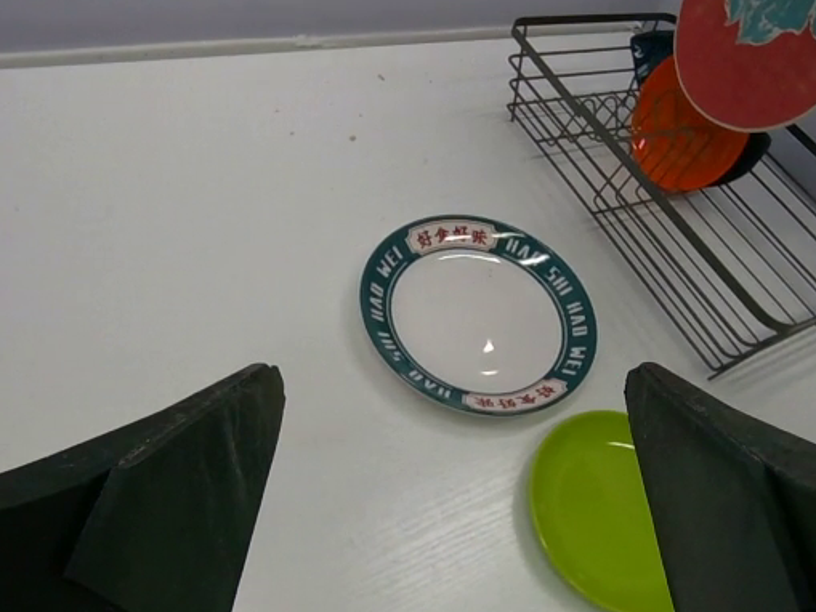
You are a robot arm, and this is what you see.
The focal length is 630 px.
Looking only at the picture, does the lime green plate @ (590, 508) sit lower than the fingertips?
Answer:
Yes.
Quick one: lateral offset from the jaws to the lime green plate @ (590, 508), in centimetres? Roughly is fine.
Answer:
About 9 centimetres to the right.
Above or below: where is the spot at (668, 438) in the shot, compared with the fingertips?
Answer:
In the shot, the spot at (668, 438) is below the fingertips.
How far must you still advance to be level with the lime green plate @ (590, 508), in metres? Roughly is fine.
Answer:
0.09 metres along the approach axis.
